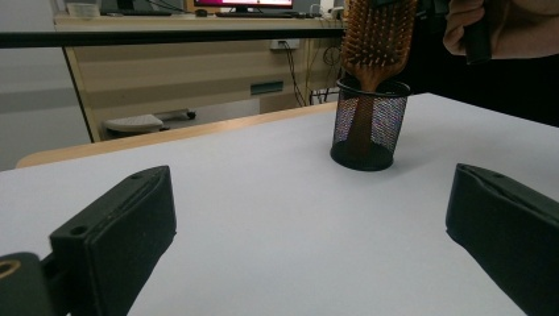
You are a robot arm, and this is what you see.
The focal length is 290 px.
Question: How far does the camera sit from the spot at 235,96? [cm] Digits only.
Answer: 159.0

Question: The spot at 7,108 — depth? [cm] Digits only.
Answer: 106.4

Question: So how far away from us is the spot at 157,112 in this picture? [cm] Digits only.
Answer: 141.1

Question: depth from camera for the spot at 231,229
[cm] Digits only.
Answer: 25.4

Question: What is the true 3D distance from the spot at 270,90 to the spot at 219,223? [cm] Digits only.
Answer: 149.3

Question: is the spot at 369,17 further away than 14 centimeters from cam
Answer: yes

